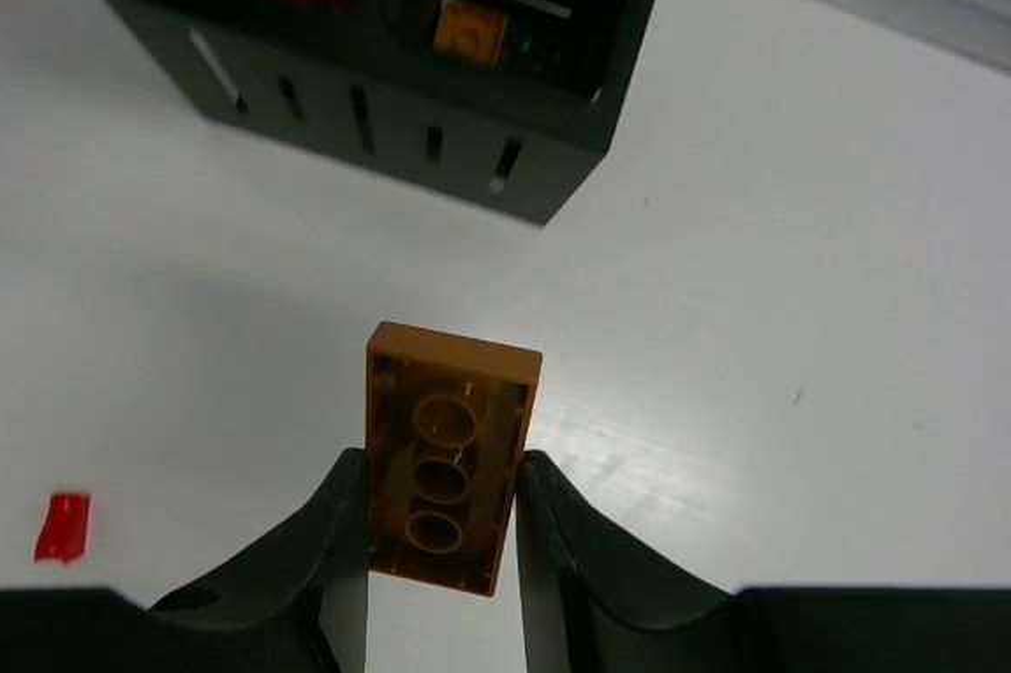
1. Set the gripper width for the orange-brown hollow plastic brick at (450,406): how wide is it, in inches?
1.2 in
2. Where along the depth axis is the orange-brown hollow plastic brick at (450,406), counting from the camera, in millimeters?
132 mm
